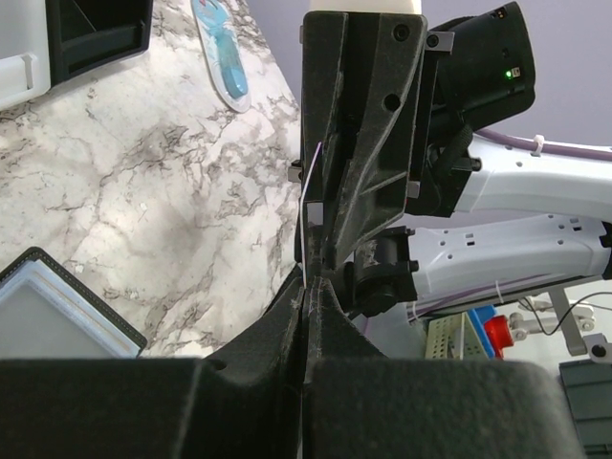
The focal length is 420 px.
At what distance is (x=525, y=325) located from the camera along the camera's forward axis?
1354 mm

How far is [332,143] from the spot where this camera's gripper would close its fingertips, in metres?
0.077

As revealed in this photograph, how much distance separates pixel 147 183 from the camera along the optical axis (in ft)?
1.235

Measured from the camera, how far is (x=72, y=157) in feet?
1.057

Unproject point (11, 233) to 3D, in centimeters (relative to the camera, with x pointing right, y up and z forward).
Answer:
(-18.6, -0.3, 27.0)

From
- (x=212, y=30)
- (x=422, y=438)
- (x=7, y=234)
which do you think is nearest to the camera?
(x=422, y=438)

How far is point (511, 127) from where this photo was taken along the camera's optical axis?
0.641 meters

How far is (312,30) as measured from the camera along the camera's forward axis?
202 mm

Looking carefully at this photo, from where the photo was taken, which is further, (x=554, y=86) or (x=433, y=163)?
(x=554, y=86)

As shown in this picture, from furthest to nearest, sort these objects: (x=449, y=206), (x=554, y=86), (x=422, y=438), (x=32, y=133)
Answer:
1. (x=554, y=86)
2. (x=449, y=206)
3. (x=32, y=133)
4. (x=422, y=438)

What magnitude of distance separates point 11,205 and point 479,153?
1.114ft

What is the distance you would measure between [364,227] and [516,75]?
164 millimetres

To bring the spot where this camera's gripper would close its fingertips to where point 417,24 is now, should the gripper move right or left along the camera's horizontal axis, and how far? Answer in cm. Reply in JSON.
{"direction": "right", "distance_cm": 5.0}

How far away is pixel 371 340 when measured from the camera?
0.652 m

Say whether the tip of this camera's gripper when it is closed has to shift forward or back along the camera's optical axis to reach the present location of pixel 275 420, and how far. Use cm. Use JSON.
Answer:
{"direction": "back", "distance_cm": 9.3}

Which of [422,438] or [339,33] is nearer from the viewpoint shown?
[422,438]

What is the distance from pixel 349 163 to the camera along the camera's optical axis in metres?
0.184

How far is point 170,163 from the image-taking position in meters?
0.408

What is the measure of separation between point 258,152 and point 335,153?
364 mm

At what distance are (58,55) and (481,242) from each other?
405mm

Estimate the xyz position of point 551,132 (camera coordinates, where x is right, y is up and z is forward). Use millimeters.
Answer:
(387, 153, 632)

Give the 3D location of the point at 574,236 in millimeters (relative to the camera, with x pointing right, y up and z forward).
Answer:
(270, -7, 401)

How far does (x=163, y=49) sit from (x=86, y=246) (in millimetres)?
247

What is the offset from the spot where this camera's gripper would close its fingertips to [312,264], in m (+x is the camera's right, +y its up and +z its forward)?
(0.002, 0.006, 0.028)

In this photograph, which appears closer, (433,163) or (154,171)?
(433,163)

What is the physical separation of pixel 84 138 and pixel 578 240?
1.503ft

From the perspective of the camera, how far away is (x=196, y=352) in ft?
1.192
